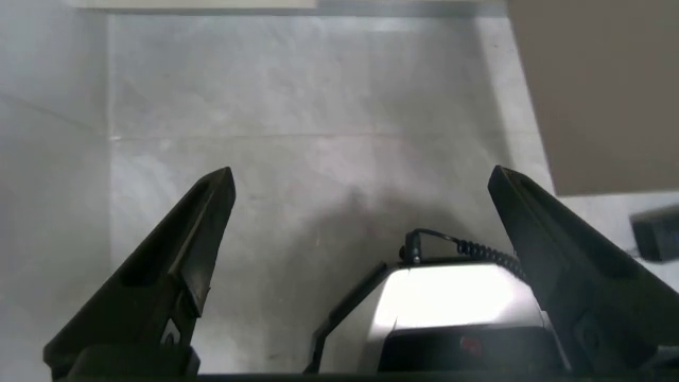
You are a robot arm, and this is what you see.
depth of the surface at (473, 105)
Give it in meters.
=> Around 0.792 m.
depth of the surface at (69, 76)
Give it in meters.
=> Around 0.612 m.
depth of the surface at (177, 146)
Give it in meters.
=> Around 0.738 m.
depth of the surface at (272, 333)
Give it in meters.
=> Around 0.730 m.
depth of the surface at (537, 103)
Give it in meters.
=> Around 0.646 m.
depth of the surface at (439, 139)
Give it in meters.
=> Around 0.782 m.
